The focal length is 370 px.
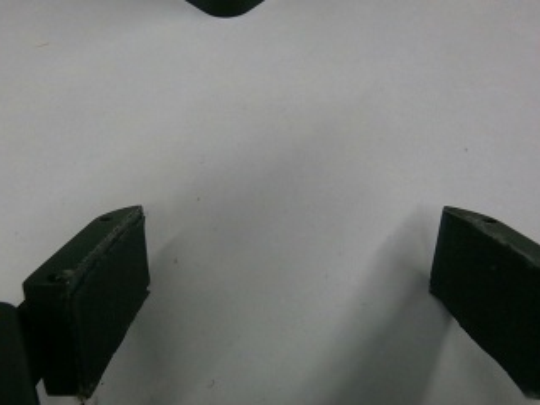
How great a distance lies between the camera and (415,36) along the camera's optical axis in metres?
0.16

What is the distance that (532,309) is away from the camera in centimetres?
6.3

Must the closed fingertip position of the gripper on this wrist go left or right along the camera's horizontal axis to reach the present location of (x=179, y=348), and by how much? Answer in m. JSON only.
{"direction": "left", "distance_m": 0.030}

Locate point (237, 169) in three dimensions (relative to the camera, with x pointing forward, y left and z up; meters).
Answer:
(0.124, 0.011, 0.011)

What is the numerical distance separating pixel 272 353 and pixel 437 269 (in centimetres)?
4.9

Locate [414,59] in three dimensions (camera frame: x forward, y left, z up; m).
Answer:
(0.150, -0.058, 0.058)

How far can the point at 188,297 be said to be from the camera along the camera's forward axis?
0.10 meters

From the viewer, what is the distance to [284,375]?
0.10 m

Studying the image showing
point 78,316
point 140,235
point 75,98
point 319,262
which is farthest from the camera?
point 75,98

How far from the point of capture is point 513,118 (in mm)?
137

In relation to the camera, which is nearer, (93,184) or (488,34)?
(93,184)

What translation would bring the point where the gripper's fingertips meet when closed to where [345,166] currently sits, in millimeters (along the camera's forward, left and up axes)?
(12, -20, 20)

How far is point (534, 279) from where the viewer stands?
6.3 cm

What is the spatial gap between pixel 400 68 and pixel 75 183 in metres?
0.13

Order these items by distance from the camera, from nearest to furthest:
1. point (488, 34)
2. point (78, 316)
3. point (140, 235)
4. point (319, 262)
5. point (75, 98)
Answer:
point (78, 316) < point (140, 235) < point (319, 262) < point (75, 98) < point (488, 34)

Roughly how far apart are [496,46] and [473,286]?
124 mm

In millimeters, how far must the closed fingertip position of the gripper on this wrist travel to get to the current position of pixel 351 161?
34

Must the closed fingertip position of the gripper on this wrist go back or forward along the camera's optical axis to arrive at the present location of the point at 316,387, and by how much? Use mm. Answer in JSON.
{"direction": "back", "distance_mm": 19}

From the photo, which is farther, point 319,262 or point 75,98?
point 75,98

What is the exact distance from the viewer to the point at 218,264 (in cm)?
10.9

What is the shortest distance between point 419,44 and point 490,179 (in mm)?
66

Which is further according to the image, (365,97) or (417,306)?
(365,97)

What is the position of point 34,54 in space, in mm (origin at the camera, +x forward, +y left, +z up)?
(147, 97, 61)

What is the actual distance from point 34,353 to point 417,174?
116mm

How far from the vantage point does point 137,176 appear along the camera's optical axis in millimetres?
122

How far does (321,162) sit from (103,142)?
0.253 ft

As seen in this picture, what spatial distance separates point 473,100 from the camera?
14.1 cm
